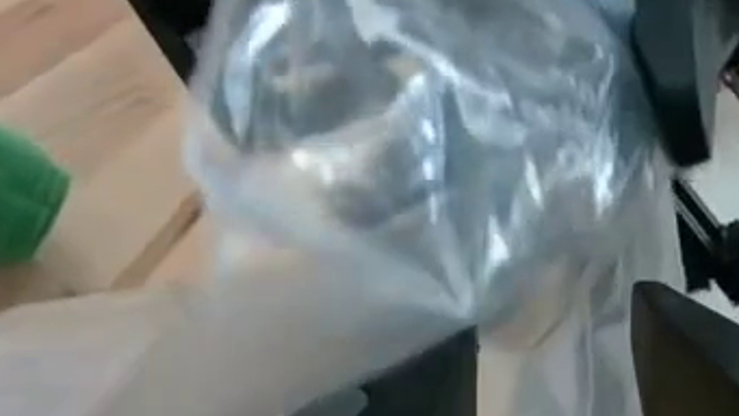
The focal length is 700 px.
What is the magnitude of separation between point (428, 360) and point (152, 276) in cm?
25.5

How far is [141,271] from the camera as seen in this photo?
311 millimetres

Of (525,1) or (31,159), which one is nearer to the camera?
(525,1)

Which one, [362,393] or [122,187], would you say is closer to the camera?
[362,393]

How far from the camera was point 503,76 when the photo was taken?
0.232ft

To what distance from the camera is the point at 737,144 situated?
12.195 feet

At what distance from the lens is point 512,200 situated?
71 millimetres

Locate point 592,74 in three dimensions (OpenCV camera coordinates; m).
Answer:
(0.025, -0.015, 0.075)

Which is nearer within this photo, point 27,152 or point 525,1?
point 525,1

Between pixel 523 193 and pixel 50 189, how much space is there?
22.5 centimetres

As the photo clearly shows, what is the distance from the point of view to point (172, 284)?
31.5cm

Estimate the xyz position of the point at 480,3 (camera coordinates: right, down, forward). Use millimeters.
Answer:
(11, -21, 69)

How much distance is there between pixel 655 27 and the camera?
0.263ft

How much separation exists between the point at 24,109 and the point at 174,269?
87mm

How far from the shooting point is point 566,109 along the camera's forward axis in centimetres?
7.4

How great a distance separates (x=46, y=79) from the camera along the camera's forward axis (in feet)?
1.056

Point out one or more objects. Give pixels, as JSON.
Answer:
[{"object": "bag", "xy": [545, 352]}]

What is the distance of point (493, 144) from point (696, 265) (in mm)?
728
